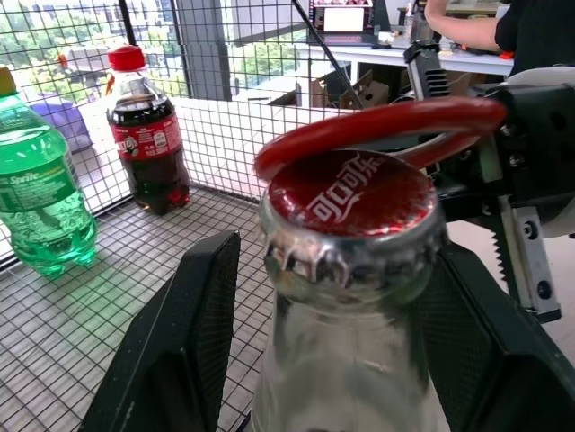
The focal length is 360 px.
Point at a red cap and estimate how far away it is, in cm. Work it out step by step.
Position in the image: (124, 58)
Endpoints: (110, 64), (142, 53)
Size in pixels = sqrt((142 - 110)**2 + (64 - 53)**2) = 34 px
Real size ~ 2.8 cm
Distance from the camera = focal length * real size / size in pixels = 360 * 2.8 / 34 = 29.6 cm
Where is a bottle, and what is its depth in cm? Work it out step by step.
Position in the image: (142, 121)
Endpoints: (120, 48), (171, 208)
Size in pixels = sqrt((171 - 120)**2 + (208 - 48)**2) = 168 px
Real size ~ 15.0 cm
Distance from the camera = focal length * real size / size in pixels = 360 * 15.0 / 168 = 32.1 cm
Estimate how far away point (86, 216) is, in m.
0.29
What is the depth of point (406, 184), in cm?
7.1
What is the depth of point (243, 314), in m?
0.25
